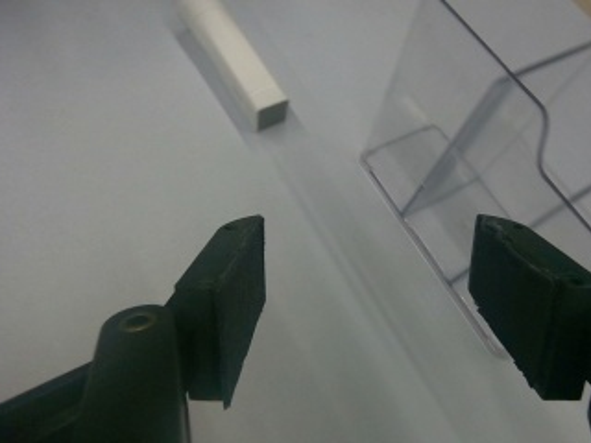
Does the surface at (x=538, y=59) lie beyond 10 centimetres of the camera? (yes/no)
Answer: Yes.
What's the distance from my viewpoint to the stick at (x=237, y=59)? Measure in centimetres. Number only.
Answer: 21.1
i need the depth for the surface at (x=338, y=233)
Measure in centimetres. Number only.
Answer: 19.6
